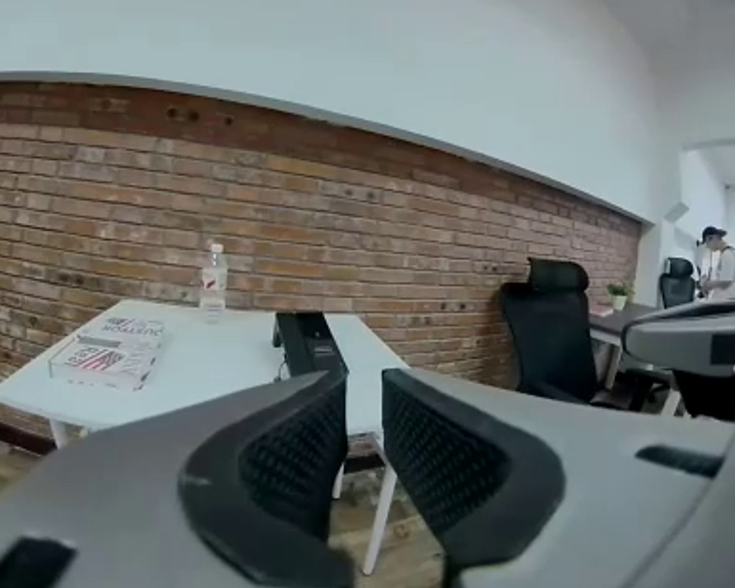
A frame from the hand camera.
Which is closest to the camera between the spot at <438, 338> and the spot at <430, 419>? the spot at <430, 419>
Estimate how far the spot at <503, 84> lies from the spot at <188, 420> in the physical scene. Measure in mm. about 1430 millimetres
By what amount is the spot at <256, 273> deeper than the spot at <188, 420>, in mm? about 871 millimetres
